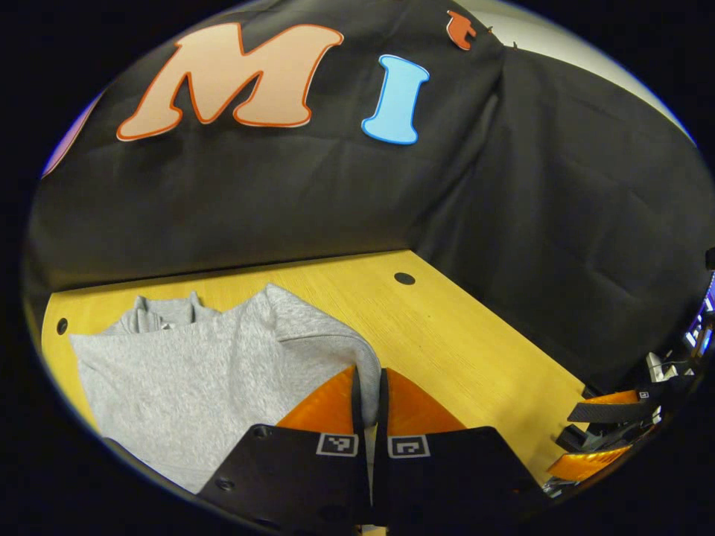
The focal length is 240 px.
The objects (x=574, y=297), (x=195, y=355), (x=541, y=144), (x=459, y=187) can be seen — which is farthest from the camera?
(x=459, y=187)

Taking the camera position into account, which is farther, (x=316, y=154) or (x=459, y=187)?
(x=459, y=187)

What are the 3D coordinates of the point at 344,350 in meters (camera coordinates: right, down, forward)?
(-0.009, 0.060, 0.146)

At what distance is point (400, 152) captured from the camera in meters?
0.47

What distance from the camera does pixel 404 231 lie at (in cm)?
62.2

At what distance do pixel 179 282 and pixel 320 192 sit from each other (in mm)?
345

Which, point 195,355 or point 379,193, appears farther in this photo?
point 379,193

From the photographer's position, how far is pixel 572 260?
0.42 m

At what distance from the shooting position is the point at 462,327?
432 millimetres

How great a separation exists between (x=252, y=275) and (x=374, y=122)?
429 millimetres

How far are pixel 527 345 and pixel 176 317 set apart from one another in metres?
0.68

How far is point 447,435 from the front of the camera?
5.8 cm

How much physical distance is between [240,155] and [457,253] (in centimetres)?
68.2

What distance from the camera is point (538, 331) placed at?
539mm

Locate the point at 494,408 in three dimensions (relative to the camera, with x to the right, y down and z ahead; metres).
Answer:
(0.201, 0.239, 0.253)

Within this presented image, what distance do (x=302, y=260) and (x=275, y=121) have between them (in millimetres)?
339

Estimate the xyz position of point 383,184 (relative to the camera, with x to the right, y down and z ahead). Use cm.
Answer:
(5.5, -21.2, 50.3)

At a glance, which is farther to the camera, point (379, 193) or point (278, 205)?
point (379, 193)

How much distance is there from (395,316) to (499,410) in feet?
0.88

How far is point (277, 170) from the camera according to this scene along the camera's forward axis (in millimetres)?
374

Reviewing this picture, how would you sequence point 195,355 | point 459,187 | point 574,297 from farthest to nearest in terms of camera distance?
point 459,187
point 574,297
point 195,355

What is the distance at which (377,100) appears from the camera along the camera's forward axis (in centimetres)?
36.8

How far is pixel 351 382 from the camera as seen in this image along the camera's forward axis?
113 millimetres
